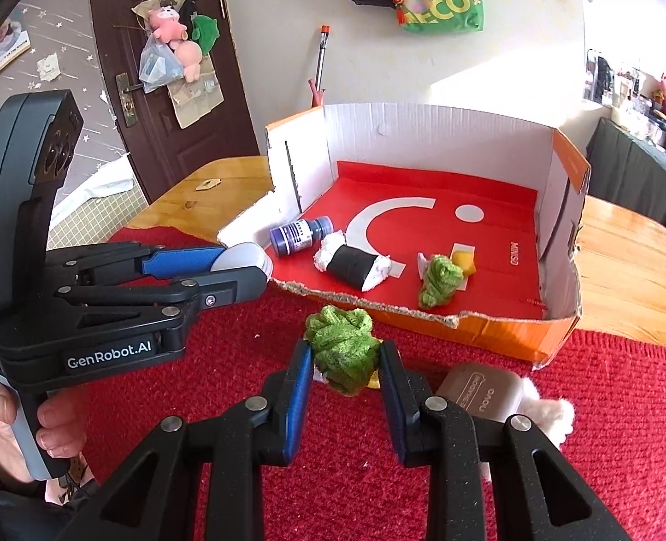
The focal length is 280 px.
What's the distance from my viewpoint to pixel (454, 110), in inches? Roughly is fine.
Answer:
10 in
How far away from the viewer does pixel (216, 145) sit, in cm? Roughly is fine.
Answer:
140 cm
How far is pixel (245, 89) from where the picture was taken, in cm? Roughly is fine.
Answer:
142 cm
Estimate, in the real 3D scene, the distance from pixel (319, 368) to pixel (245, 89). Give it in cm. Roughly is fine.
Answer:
182 cm
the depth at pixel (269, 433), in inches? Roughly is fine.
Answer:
3 in
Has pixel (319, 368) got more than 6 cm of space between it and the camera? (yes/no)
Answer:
yes
